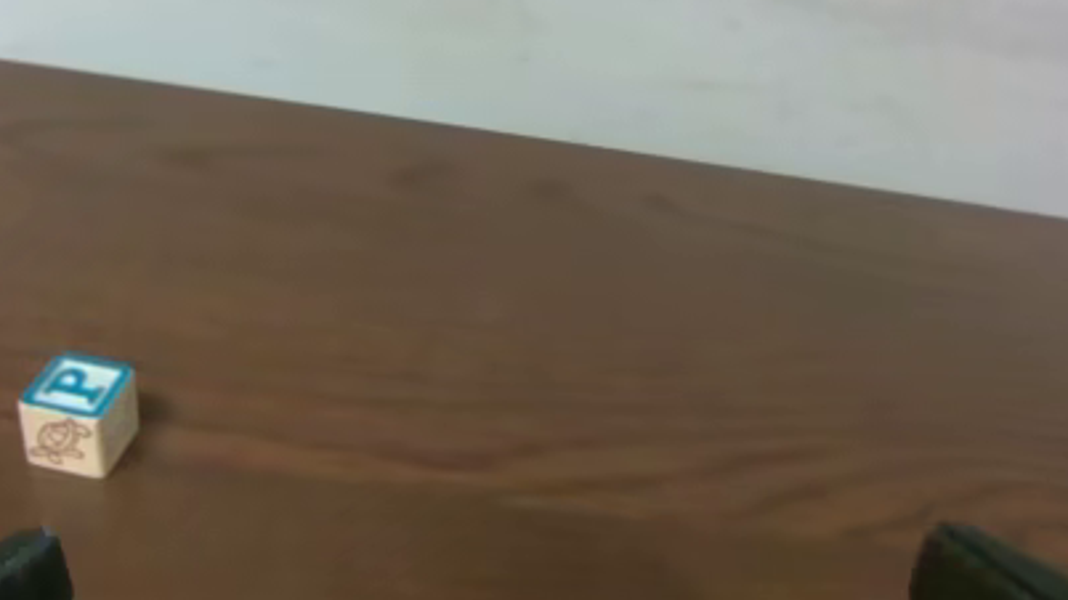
- true width of the blue cube: 1.7 inches
- sensor-to-blue cube distance: 11.7 inches
